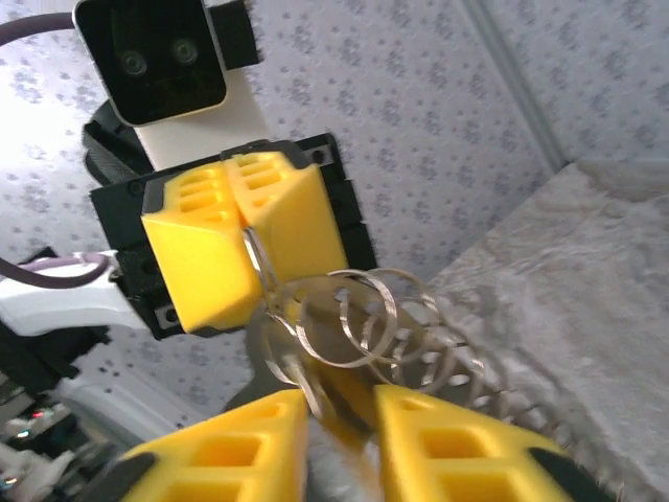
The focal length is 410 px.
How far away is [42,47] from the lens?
628mm

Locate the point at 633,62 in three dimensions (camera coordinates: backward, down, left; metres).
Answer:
(-0.585, -0.274, -0.431)

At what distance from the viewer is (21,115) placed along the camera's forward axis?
2.104 feet

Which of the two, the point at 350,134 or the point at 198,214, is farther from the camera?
the point at 350,134

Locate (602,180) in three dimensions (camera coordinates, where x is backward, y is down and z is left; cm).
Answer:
(-69.4, -12.2, -45.7)

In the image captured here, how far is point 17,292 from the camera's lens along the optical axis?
0.353 meters

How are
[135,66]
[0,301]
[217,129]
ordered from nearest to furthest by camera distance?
[135,66] < [217,129] < [0,301]

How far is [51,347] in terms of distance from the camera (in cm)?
40.8

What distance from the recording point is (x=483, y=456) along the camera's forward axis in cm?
7.2

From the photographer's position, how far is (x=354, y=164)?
0.775 m

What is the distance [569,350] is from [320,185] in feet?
1.556

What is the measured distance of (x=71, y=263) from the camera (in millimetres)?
348

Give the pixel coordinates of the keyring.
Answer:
[341, 314]

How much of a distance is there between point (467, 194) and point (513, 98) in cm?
20.8

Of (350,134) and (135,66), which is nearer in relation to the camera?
(135,66)

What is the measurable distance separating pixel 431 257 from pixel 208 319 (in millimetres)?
785

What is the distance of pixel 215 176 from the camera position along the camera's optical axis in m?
0.132

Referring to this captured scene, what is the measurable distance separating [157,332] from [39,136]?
66.7 cm
